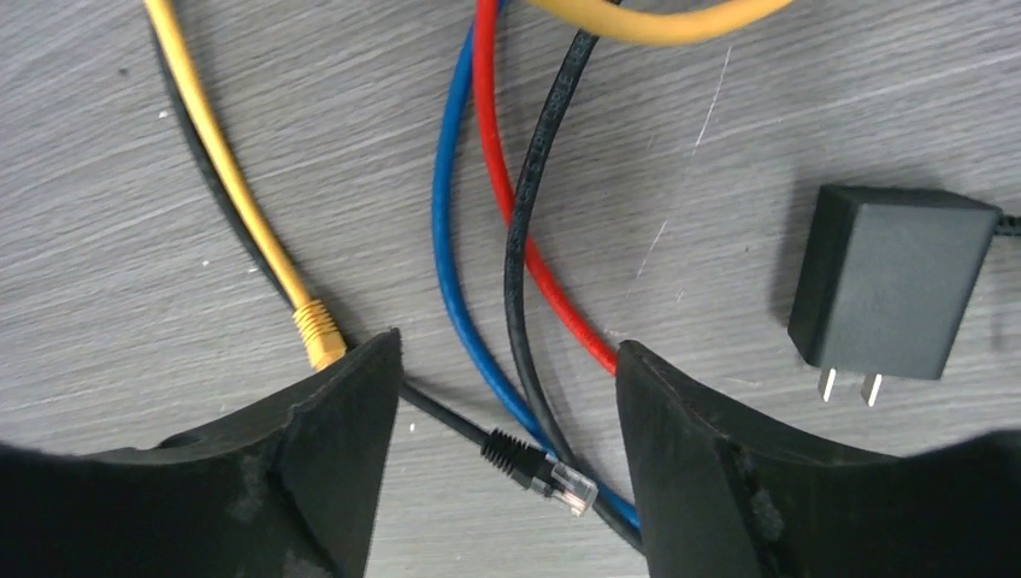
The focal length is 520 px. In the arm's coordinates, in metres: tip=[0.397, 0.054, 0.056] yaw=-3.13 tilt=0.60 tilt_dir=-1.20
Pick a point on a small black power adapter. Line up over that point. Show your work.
Small black power adapter: pixel (898, 240)
Where the gripper would land: (522, 318)
Error right in the picture: about 0.100 m
Error up in the picture: about 0.035 m
Picture right, in the arm's axes = (cos(yaw), sin(yaw)) = (cos(-3.13), sin(-3.13)) = (-1.000, -0.012)
Picture up, in the arm's axes = (-sin(yaw), cos(yaw)) = (0.012, -1.000)
Move = error right * picture right + error up * picture up = 0.100 * (-1.000, -0.012) + 0.035 * (0.012, -1.000) = (-0.100, -0.036) m
Goal = tip + move = (0.397, 0.054) + (-0.100, -0.036) = (0.297, 0.018) m
Length of the move = sqrt((-0.100)^2 + (-0.036)^2) = 0.106 m
Lined up to begin with (within 0.02 m)? 0.106 >= 0.02, so no
